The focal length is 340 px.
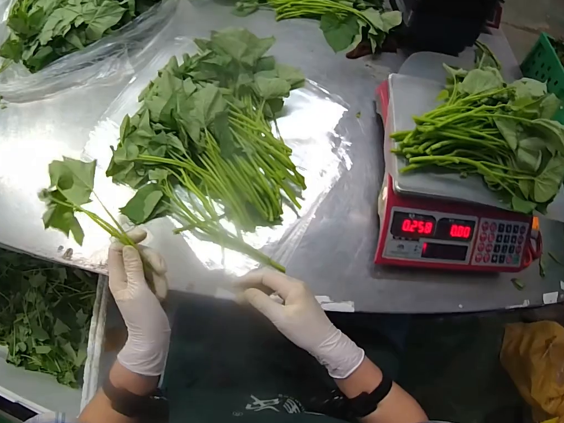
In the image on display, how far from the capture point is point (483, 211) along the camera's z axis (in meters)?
0.484

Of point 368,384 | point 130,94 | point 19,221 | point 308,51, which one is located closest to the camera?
point 368,384

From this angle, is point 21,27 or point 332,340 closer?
point 332,340

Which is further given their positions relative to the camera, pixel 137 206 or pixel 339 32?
pixel 339 32

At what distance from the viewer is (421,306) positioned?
0.512 meters

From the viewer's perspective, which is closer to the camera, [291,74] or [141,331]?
[141,331]

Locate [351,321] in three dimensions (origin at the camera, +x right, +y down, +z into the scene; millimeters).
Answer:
(133, 205, 603)

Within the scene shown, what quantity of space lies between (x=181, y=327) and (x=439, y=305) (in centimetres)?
48.3

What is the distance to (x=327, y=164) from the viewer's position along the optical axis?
57.3 cm

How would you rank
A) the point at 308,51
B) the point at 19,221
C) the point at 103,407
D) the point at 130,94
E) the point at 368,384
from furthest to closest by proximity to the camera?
the point at 308,51, the point at 130,94, the point at 19,221, the point at 368,384, the point at 103,407

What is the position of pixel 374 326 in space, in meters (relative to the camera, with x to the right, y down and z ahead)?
(0.182, 0.223, 0.615)

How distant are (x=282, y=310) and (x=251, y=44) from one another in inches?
18.49

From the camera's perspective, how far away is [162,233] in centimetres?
54.2

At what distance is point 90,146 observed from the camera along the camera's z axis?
551 millimetres

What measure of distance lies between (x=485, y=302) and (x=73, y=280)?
1.078 meters

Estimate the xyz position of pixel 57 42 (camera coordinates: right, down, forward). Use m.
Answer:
(-0.496, -0.370, 0.565)

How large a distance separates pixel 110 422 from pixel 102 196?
1.239ft

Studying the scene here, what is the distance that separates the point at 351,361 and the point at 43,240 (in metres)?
0.545

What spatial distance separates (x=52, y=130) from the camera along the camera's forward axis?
57.0cm

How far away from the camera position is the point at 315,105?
0.610m

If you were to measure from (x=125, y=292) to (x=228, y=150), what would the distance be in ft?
0.869

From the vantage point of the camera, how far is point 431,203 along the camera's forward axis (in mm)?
480

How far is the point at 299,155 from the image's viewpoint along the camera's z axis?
0.578 m
